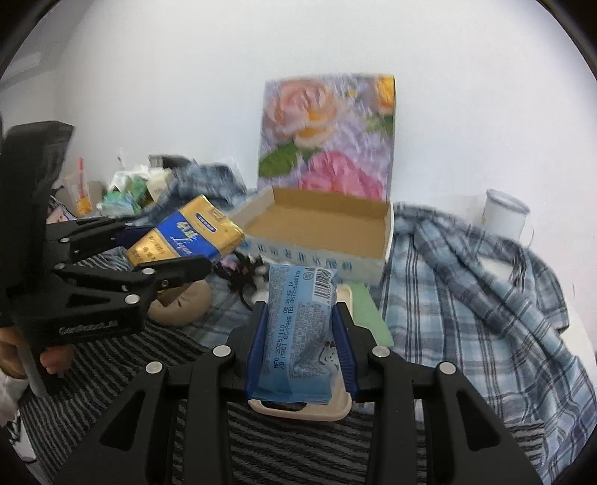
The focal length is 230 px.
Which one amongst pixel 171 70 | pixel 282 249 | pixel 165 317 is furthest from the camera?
pixel 171 70

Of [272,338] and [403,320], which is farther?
[403,320]

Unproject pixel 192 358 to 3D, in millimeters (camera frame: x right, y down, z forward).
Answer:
(-89, 93, 166)

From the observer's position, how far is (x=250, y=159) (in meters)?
0.579

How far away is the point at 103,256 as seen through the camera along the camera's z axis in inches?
11.79

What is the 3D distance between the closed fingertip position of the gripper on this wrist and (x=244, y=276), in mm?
140

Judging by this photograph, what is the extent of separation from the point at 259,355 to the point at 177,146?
78.7cm

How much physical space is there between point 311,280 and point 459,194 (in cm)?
48.8

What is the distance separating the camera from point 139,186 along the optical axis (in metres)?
0.464

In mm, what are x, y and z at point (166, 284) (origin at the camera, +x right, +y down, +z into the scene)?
(-78, 21, 122)

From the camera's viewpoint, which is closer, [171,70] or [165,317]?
[165,317]

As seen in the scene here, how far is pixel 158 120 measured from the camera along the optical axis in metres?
0.626

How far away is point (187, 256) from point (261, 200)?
0.290m

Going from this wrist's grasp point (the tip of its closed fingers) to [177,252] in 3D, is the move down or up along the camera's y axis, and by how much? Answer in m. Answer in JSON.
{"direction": "up", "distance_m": 0.034}

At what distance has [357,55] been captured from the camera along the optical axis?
35.1cm

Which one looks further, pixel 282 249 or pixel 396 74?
pixel 396 74

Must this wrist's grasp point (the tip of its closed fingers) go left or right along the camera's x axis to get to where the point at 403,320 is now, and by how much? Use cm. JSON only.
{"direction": "right", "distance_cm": 10.6}

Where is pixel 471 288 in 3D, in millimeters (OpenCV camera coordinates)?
(212, 48, 217)

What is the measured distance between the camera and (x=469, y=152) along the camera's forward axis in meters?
0.361

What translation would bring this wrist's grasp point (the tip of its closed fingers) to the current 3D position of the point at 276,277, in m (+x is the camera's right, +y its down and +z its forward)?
(-0.012, -0.021, -0.007)

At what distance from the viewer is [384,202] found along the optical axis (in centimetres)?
37.8

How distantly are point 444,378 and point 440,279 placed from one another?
0.819 ft

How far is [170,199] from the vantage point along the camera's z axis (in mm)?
444

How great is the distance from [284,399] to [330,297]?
5.6 cm

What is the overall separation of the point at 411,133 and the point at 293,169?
274 millimetres

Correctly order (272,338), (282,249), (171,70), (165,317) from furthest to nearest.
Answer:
(171,70), (282,249), (165,317), (272,338)

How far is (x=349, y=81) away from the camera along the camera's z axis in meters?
0.372
